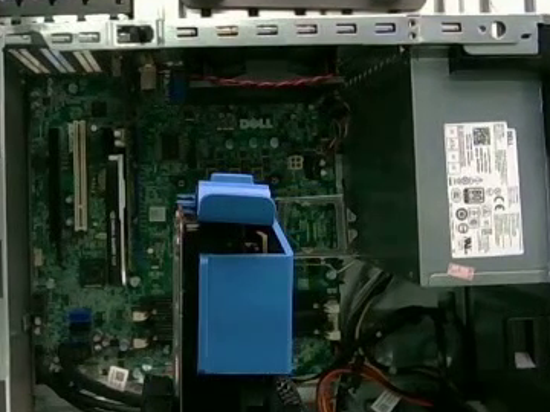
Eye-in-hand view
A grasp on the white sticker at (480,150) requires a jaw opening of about 1.6 inches.
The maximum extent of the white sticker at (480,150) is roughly 3.0 inches.
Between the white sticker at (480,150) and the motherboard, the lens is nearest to the white sticker.
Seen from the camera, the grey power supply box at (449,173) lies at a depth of 13.6 inches.
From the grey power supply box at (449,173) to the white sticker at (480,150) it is 0.9 inches.
